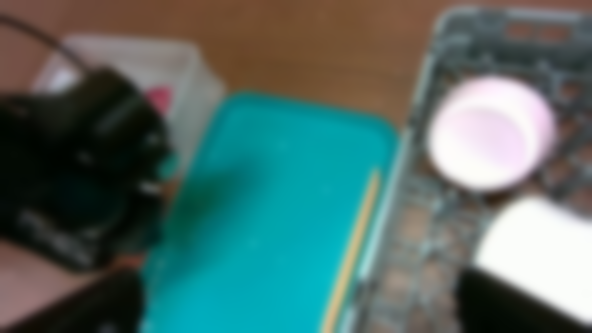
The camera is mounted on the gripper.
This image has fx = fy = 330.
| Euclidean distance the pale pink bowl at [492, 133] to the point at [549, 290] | 13.8 centimetres |
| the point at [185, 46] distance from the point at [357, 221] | 35.5 centimetres |
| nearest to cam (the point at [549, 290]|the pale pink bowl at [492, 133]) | The point at [549, 290] |
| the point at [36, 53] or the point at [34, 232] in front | The point at [34, 232] |
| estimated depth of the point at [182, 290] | 47.1 centimetres |
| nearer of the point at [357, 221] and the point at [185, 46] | The point at [357, 221] |
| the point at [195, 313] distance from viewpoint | 45.4 centimetres |
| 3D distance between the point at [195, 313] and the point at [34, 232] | 37.9 centimetres |
